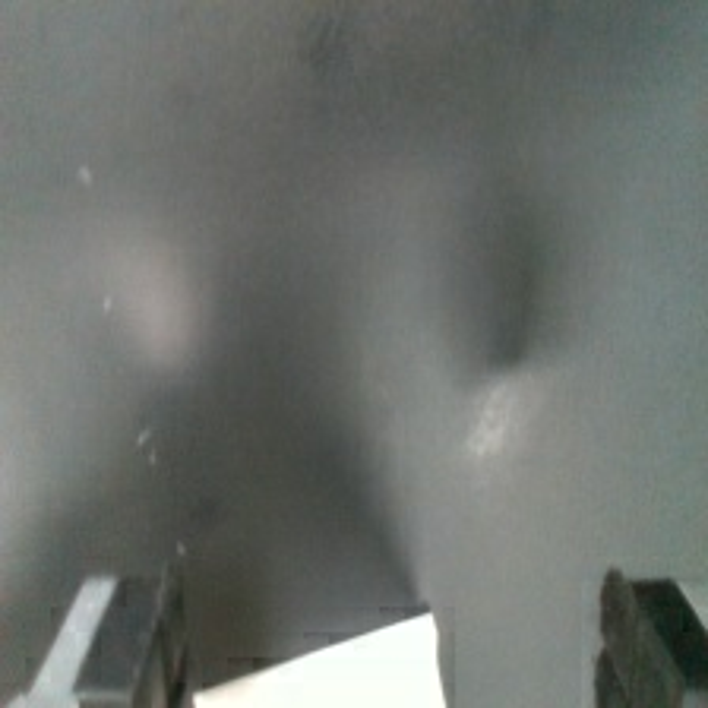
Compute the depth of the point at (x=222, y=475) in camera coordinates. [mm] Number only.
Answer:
97
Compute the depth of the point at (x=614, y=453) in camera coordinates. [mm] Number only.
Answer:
111
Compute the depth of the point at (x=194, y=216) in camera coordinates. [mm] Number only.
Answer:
84
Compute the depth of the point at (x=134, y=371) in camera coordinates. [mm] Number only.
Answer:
89
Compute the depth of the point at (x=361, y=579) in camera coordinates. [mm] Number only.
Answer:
109
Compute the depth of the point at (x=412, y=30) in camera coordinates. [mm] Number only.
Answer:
82
